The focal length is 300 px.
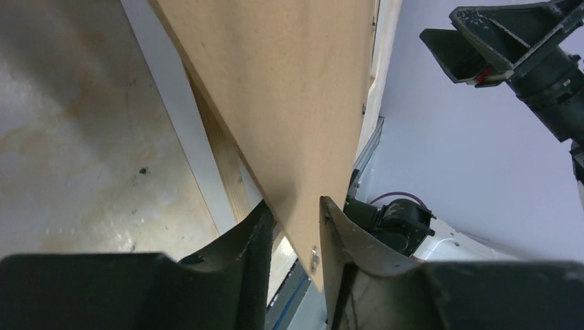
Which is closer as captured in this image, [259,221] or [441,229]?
[259,221]

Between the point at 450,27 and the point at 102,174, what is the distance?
0.659 meters

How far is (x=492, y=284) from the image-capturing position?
1.27 inches

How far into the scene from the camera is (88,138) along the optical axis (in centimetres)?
10.5

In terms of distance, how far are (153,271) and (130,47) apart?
4.14 inches

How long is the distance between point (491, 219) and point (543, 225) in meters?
0.107

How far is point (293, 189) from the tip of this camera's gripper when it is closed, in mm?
33

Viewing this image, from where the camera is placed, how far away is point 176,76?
0.436 ft

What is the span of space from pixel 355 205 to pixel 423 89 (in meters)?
0.338

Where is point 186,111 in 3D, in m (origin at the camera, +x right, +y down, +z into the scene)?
(-0.054, -0.026, 0.145)

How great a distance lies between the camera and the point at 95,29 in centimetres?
9.7

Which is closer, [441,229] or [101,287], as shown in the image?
[101,287]

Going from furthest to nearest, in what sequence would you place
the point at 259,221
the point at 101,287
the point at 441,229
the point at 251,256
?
the point at 441,229 > the point at 259,221 > the point at 251,256 > the point at 101,287

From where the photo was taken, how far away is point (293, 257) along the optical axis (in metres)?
0.395

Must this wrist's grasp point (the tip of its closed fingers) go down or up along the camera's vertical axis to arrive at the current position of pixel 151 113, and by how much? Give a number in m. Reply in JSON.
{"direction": "up", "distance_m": 0.042}

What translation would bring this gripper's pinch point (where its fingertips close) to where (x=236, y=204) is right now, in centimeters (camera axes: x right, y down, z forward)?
(-4.4, 0.9, 6.6)

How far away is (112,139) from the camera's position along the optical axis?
11.4 centimetres

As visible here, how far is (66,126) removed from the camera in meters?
0.098

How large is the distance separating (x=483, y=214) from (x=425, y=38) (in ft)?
1.920

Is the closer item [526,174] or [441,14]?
[441,14]

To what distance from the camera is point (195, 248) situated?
7.30 inches

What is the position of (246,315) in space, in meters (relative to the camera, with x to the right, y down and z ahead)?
(-0.011, 0.034, 0.066)

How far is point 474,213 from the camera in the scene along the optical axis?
0.786m

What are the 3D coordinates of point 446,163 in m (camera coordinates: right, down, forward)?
(0.377, -0.003, 0.745)

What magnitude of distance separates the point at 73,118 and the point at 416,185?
83.2 centimetres

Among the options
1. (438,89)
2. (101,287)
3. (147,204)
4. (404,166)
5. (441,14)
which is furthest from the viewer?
(404,166)

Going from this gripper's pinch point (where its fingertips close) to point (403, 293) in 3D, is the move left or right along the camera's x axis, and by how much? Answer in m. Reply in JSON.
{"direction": "right", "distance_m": 0.016}
